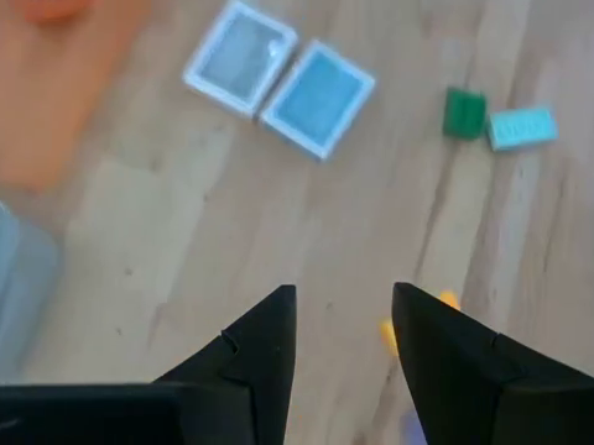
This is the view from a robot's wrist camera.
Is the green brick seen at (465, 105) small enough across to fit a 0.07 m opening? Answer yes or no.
yes
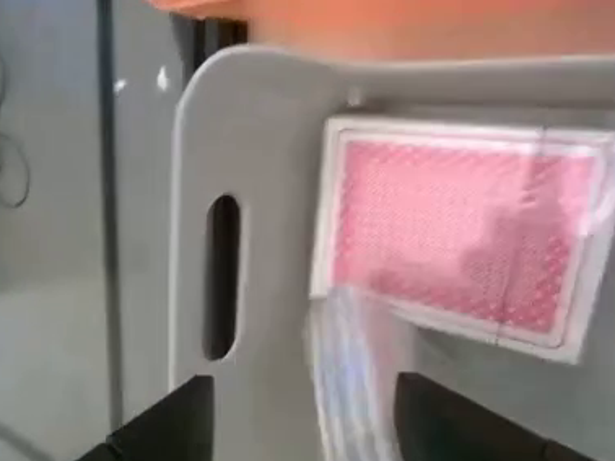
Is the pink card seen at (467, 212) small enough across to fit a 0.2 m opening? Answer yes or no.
yes
